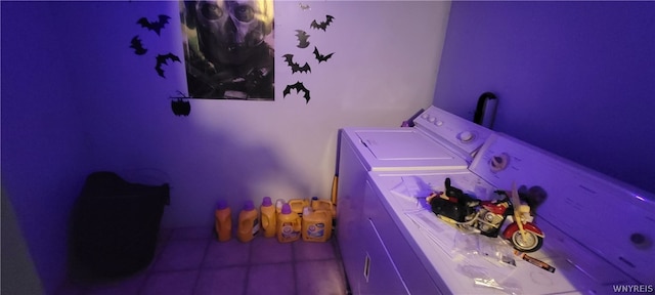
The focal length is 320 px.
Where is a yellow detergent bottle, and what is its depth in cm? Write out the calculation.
Pixel: (248, 222)
Endpoints: (245, 242), (251, 200)
Span in pixels = √((251 - 245)² + (242 - 200)²) = 42 px
True span ≈ 27.0 cm
Depth = focal length · true span / span in pixels = 320 · 27.0 / 42 = 205.7 cm
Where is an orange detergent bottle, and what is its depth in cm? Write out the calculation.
Pixel: (268, 217)
Endpoints: (266, 197), (269, 237)
Span in pixels = √((269 - 266)² + (237 - 197)²) = 40 px
True span ≈ 25.7 cm
Depth = focal length · true span / span in pixels = 320 · 25.7 / 40 = 205.6 cm
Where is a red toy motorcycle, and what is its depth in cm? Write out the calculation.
Pixel: (488, 216)
Endpoints: (428, 197), (543, 235)
Span in pixels = √((543 - 428)² + (235 - 197)²) = 121 px
True span ≈ 38.8 cm
Depth = focal length · true span / span in pixels = 320 · 38.8 / 121 = 102.6 cm
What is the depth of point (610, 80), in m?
1.137
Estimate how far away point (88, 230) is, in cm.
165.4
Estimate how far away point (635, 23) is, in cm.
107.8
